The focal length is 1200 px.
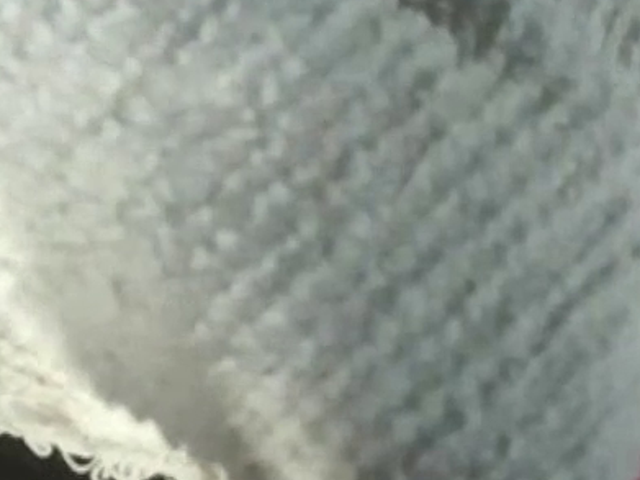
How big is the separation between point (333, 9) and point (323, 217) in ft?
0.077

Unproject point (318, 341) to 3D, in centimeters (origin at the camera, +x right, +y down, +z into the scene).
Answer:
(0.0, 1.2, 13.5)

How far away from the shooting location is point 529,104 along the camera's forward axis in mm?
142

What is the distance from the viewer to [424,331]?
135mm

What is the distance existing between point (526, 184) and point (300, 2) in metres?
0.033

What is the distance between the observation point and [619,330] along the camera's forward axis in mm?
141

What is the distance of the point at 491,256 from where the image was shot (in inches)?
5.39

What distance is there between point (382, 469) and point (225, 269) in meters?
0.029

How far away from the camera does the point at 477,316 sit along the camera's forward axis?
13.6cm

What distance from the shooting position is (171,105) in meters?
0.137

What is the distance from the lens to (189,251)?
13.7 cm

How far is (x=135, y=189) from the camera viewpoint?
13.8 cm

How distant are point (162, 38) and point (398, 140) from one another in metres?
0.029

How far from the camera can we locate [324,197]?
137mm

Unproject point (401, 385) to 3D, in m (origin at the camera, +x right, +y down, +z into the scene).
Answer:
(0.009, 0.016, 0.134)

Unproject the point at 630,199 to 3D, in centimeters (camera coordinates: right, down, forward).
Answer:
(3.6, -0.4, 14.4)

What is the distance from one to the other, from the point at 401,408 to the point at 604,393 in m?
0.024
